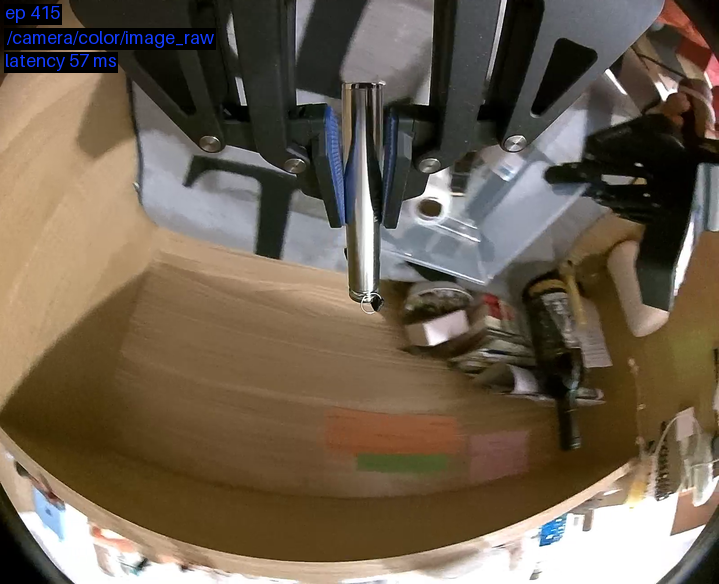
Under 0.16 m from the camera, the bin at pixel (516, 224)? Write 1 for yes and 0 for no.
0

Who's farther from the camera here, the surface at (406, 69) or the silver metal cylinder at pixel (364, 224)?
Comparing the surface at (406, 69) with the silver metal cylinder at pixel (364, 224), the object at greater depth is the surface at (406, 69).

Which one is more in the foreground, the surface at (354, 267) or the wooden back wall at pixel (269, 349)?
From the camera's viewpoint, the closer of the surface at (354, 267) and the wooden back wall at pixel (269, 349) is the surface at (354, 267).

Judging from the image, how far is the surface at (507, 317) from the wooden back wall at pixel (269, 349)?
The real-world distance between the surface at (507, 317) and the wooden back wall at pixel (269, 349) is approximately 0.355 m.

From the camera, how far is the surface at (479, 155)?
In this image, the depth of the surface at (479, 155) is roughly 0.228 m.

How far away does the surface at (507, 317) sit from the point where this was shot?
In camera coordinates, the surface at (507, 317) has a depth of 0.385 m.

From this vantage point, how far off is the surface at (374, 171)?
Relative to the camera, the surface at (374, 171) sits at a depth of 0.103 m.

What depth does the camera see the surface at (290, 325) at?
The surface at (290, 325) sits 0.393 m from the camera.

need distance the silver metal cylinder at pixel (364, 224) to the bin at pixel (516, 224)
The 3D distance between the silver metal cylinder at pixel (364, 224) and the bin at pixel (516, 224) comes to 0.225 m.

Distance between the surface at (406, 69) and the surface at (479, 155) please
The actual distance between the surface at (406, 69) and the surface at (479, 155) is close to 0.105 m.

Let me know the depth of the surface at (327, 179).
Along the camera's viewing axis, the surface at (327, 179) is 0.089 m out.

